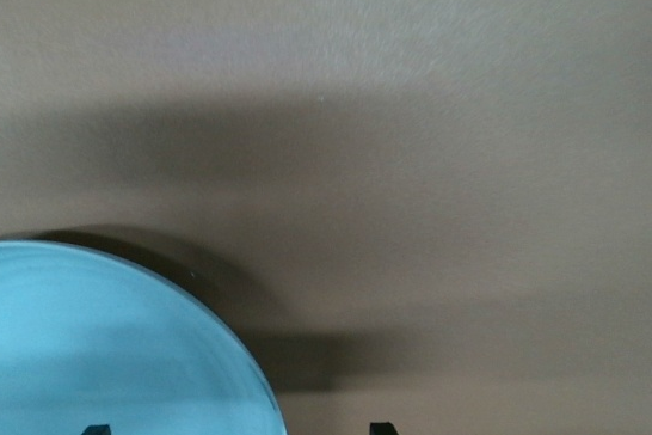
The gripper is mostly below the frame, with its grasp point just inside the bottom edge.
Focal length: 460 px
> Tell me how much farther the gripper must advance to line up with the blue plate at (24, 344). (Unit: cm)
Looks like 5.3 centimeters.
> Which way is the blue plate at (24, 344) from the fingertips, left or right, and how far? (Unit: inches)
I'd say 4.1 inches left.
